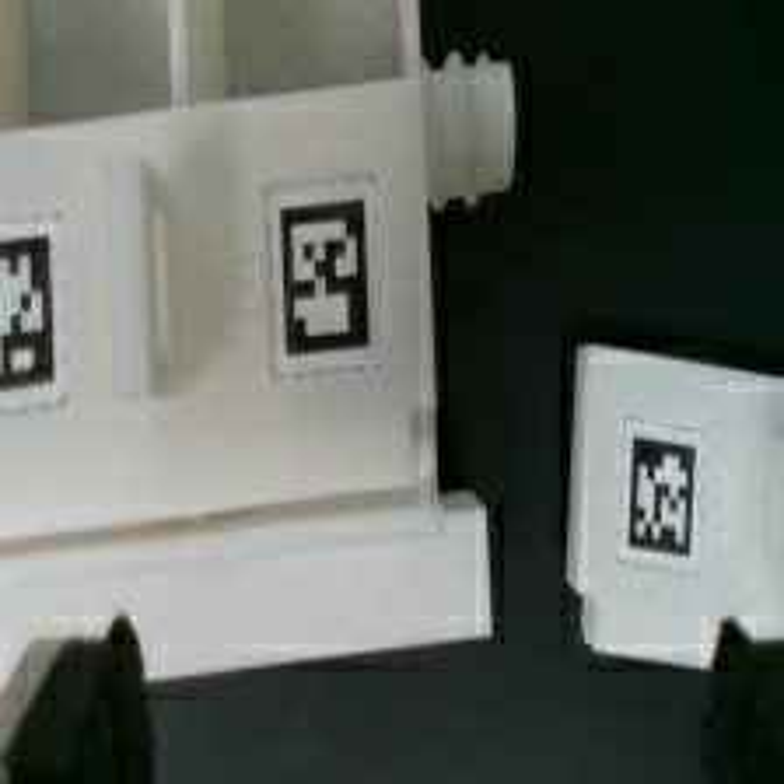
Operator: How much is the width of the black-and-white tag @ x=663, y=474?
Robot: 24 millimetres
Operator: How far is the black-and-white tag @ x=663, y=474 from where the picture was taken?
Robot: 175 millimetres
